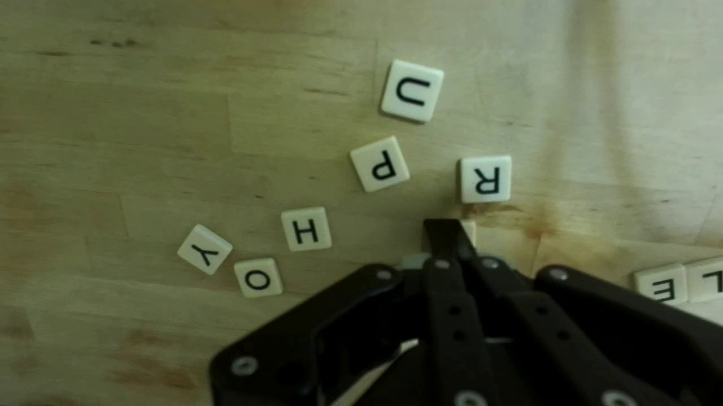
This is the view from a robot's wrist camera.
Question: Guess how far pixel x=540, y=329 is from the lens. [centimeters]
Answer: 9.0

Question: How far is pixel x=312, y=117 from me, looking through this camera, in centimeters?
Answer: 15.9

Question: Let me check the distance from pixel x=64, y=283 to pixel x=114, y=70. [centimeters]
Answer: 11.5

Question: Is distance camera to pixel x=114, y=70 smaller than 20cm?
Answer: yes

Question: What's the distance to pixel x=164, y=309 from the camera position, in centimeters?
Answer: 20.6

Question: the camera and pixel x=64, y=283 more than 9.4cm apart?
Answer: yes

